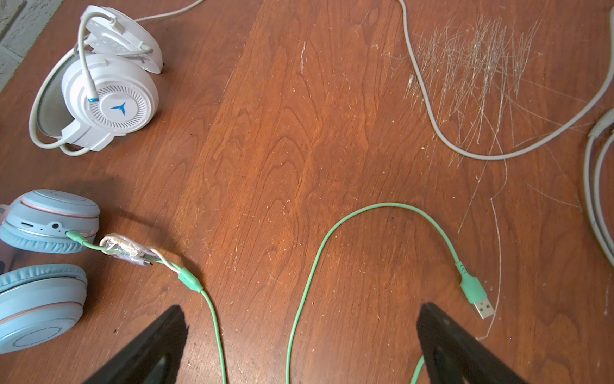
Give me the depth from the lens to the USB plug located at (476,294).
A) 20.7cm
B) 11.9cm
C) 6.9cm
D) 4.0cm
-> A) 20.7cm
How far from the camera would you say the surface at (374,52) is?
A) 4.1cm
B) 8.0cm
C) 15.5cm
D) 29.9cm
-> D) 29.9cm
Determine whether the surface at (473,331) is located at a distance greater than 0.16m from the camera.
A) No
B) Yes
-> B) Yes
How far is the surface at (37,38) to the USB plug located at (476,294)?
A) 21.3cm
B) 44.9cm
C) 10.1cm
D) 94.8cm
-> D) 94.8cm
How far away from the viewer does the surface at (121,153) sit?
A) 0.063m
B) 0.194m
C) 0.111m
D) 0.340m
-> D) 0.340m
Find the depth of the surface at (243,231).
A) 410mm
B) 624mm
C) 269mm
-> C) 269mm
